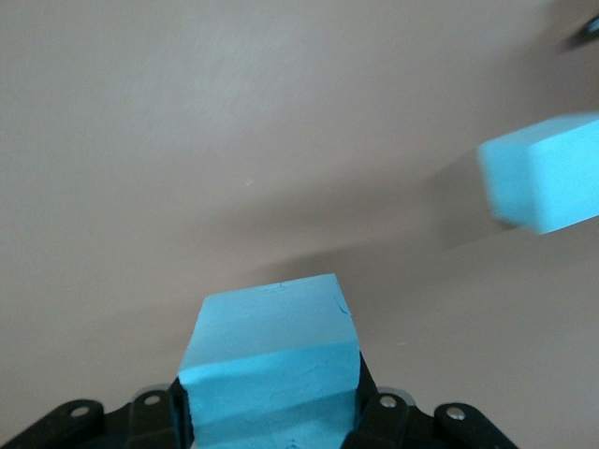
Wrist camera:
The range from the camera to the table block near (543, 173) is 22.1 cm.
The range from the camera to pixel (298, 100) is 25.6 cm.
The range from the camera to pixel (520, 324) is 31.3 cm.
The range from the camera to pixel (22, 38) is 23.6 cm.
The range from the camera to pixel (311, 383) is 13.0 cm.
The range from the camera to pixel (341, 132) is 26.4 cm.
